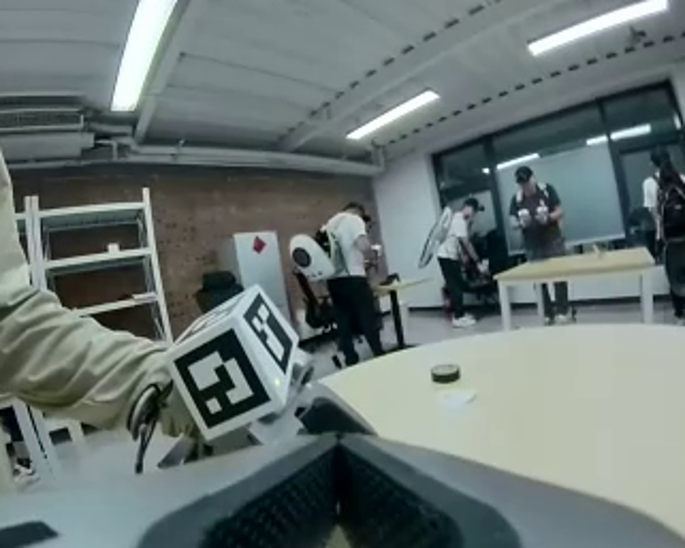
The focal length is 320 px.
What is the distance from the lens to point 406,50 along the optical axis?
261.5 cm

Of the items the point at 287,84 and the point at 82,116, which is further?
the point at 287,84

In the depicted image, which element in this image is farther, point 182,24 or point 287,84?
point 287,84

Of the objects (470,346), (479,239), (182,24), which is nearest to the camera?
(470,346)

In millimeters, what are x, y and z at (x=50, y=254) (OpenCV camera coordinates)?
(-2736, -177, 2414)

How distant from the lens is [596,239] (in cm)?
335.9

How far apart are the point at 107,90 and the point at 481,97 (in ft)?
13.647

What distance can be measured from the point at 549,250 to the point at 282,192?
3.236 meters

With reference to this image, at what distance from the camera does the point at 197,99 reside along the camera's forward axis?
9.063ft

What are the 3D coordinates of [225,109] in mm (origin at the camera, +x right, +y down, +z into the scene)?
(-1243, -1740, 3090)

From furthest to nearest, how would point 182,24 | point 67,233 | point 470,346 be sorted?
point 67,233 > point 182,24 > point 470,346

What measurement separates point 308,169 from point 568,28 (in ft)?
10.937

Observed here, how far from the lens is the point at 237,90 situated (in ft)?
9.236

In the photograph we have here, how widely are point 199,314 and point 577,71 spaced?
524.8 cm

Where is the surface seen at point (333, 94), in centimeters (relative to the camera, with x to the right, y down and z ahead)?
(-9.4, -195.6, 325.0)

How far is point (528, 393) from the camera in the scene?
1.549ft

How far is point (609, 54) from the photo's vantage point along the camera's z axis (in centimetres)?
259.6

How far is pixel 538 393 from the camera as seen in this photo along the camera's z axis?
1.518 ft

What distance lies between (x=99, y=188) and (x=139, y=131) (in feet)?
2.480

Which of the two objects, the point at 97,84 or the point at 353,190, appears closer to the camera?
the point at 97,84

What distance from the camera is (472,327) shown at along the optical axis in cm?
356.4

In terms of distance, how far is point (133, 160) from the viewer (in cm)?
283.4

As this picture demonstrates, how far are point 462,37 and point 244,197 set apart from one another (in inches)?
115.04
